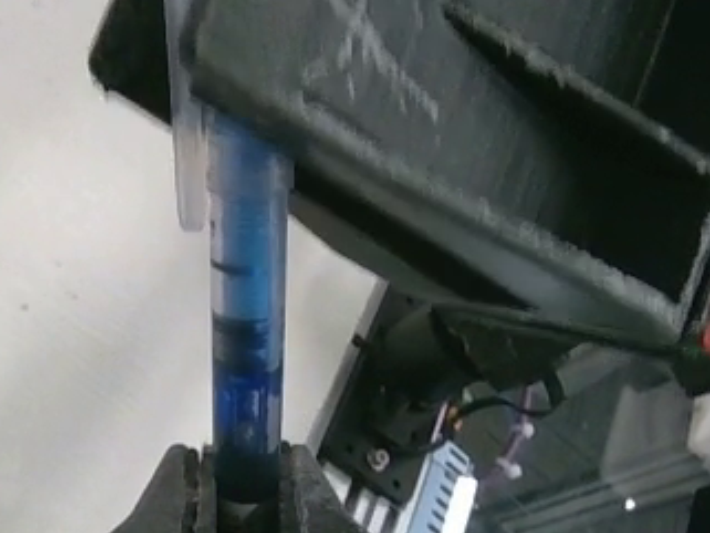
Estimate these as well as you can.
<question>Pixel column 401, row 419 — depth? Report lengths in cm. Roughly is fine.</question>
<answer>Looks like 58 centimeters.</answer>
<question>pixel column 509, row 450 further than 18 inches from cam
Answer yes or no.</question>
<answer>yes</answer>
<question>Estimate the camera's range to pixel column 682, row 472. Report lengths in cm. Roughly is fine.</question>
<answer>It's 78 centimeters away.</answer>
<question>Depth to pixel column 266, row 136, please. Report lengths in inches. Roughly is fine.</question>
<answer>Estimated at 4 inches.</answer>
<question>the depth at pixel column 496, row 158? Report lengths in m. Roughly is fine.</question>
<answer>0.13 meters.</answer>
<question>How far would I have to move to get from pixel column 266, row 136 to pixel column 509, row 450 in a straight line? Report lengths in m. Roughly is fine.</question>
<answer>Around 0.57 meters, point to point.</answer>
